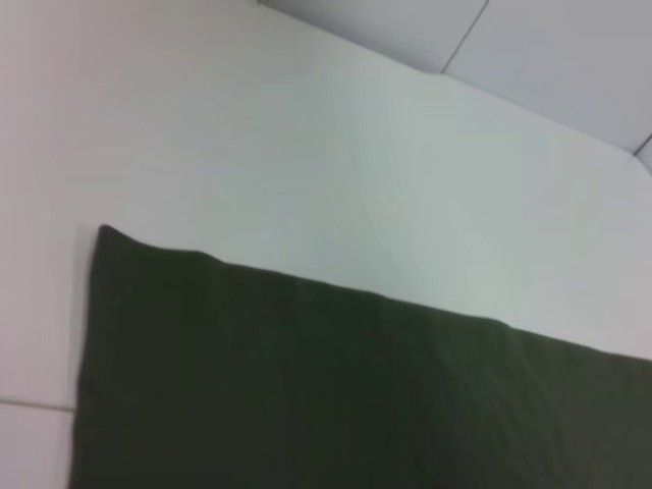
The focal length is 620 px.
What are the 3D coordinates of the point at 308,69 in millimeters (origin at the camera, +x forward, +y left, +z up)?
(684, 12, 197)

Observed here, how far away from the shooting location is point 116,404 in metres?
0.311

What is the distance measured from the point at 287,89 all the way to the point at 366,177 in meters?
0.133

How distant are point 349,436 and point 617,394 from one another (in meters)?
0.271

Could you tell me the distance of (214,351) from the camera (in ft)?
1.177

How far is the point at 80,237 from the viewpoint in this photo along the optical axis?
0.377 meters

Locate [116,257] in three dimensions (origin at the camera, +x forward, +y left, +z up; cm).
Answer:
(37.5, 12.2, -0.5)

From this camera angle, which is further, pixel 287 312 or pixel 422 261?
pixel 422 261

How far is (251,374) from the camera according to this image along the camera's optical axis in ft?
1.180

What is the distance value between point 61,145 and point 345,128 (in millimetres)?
289

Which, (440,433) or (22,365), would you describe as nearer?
(22,365)

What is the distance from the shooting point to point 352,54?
30.41 inches

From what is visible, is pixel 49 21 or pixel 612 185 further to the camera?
pixel 612 185

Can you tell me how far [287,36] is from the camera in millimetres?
725

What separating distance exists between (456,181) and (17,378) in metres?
0.475

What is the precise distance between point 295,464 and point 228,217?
18.9 cm

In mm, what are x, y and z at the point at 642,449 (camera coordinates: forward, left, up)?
(477, -246, -154)

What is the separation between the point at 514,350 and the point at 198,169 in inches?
11.20

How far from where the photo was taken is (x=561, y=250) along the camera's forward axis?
654 millimetres

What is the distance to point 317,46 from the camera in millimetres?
742

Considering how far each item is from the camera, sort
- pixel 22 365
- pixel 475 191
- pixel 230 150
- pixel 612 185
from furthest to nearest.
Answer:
pixel 612 185 > pixel 475 191 > pixel 230 150 > pixel 22 365

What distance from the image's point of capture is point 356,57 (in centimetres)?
77.2

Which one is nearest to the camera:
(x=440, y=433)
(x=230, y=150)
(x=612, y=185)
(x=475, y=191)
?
(x=440, y=433)
